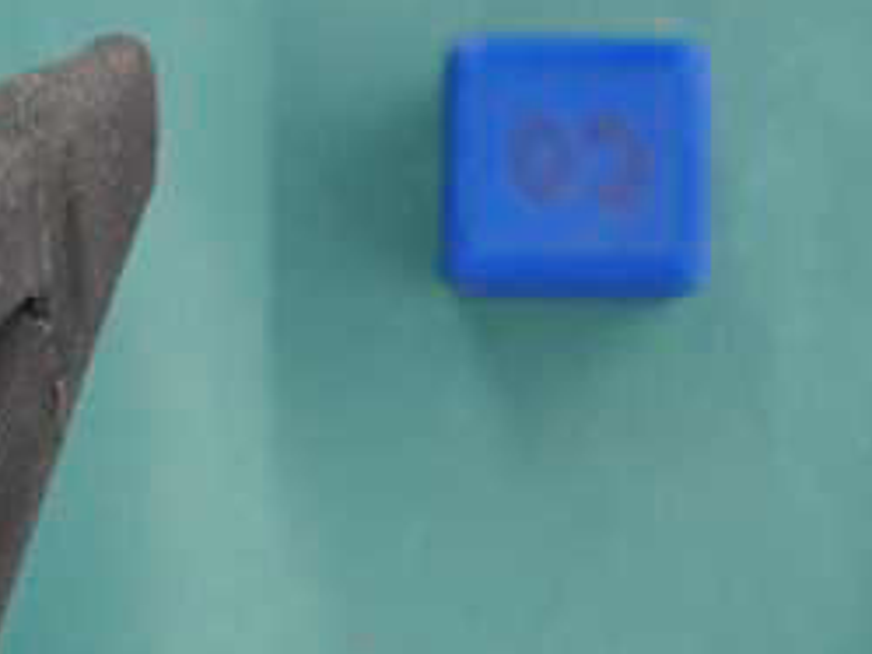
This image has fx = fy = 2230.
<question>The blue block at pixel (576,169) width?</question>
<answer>Approx. 0.038 m</answer>
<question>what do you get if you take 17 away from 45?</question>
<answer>45 minus 17 is 28.</answer>
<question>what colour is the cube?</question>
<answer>bright blue</answer>
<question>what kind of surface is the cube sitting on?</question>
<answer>a plain, flat greenish-teal surface</answer>
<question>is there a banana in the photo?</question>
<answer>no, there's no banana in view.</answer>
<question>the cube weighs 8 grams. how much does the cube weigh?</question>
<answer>the cube weighs 8 grams.</answer>
